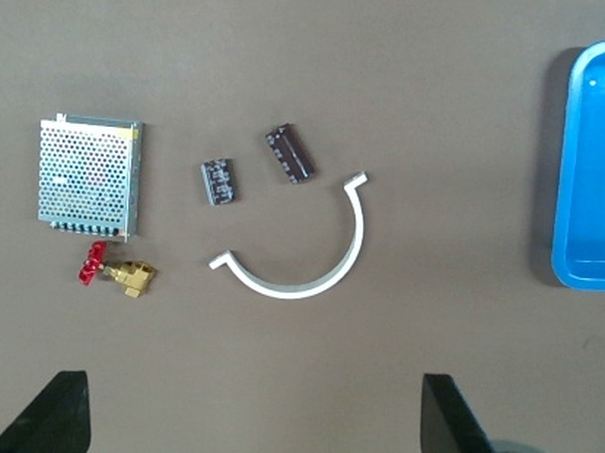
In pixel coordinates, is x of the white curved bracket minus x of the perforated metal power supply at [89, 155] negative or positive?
positive
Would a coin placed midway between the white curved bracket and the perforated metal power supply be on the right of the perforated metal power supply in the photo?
yes
